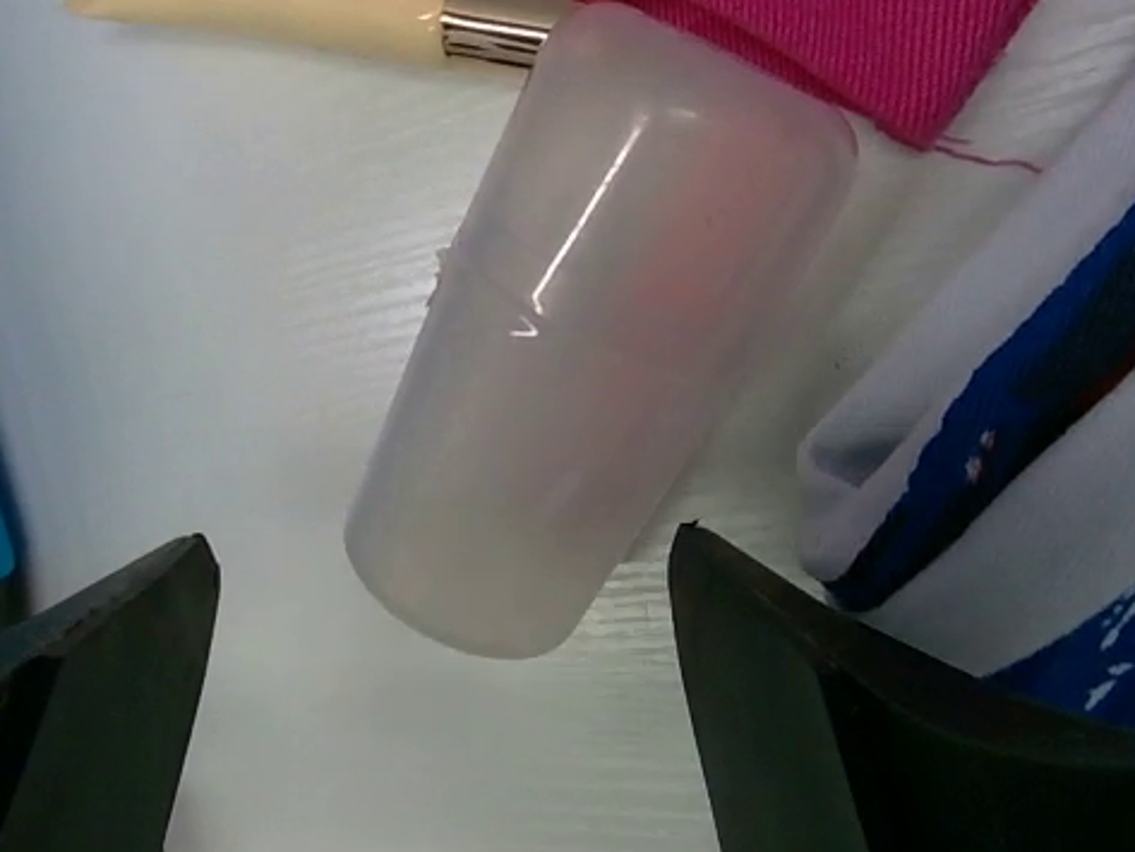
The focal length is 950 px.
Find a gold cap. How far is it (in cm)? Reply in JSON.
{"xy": [497, 20], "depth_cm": 16.1}
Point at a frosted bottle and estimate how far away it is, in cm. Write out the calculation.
Position in the image: (627, 310)
Edge pixels: (451, 644), (728, 56)
Apparent size = √((728 - 451)² + (644 - 56)²) = 650 px
Real size ≈ 10.3 cm
Depth = focal length · real size / apparent size = 950 · 10.3 / 650 = 15.1 cm
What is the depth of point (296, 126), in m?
0.202
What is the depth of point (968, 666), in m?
0.119
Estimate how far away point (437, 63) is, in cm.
17.2
